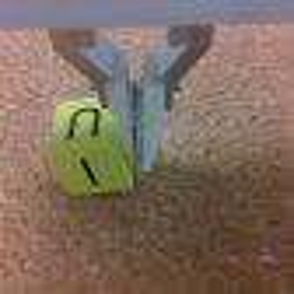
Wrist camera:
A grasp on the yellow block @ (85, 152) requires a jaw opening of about 2.9 centimeters.
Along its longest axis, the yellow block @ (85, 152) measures 4.4 centimeters.
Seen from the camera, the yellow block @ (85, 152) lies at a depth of 16.2 centimeters.
